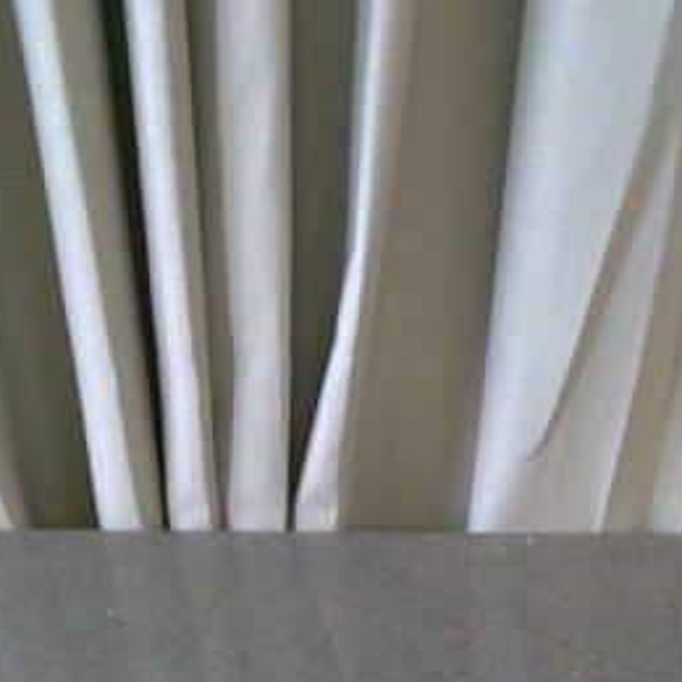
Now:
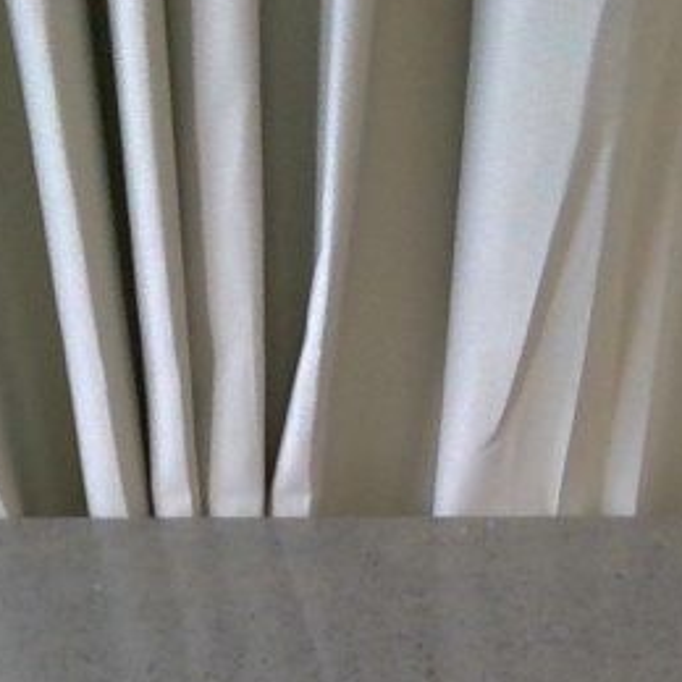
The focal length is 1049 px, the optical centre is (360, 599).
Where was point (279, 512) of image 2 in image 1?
[303, 526]
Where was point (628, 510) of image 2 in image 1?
[677, 527]
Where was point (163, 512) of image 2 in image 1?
[179, 526]
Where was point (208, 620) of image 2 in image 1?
[230, 653]
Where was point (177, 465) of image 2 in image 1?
[193, 476]
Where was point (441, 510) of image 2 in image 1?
[477, 525]
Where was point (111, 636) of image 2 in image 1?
[126, 671]
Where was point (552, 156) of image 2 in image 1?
[614, 151]
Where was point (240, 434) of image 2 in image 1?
[262, 444]
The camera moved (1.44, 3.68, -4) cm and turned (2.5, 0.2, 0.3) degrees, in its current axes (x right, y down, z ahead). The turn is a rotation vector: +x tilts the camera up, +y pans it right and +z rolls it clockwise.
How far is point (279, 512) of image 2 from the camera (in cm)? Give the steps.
Match in image 1: (303, 526)
Lens distortion: small
Without the rotation = (303, 526) rotated by (-2.5, -0.2, -0.3) degrees = (299, 572)
Parallax in y = 572 - 512 = 60 px
Pixels from centre = 572 - 599 = -27 px
Depth = (focal length * move down - pixels from centre * move ahead) / parallax = (1049 * 3.68 - (-27) * (-4)) / 60 = (3860.32 - 108) / 60 = 3752.32 / 60 = 62.5 cm
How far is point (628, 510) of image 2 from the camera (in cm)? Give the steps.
Match in image 1: (677, 527)
Lens distortion: small
Without the rotation = (677, 527) rotated by (-2.5, -0.2, -0.3) degrees = (672, 571)
Parallax in y = 571 - 510 = 61 px
Pixels from centre = 571 - 599 = -28 px
Depth = (focal length * move down - pixels from centre * move ahead) / parallax = (1049 * 3.68 - (-28) * (-4)) / 61 = (3860.32 - 112) / 61 = 3748.32 / 61 = 61.4 cm
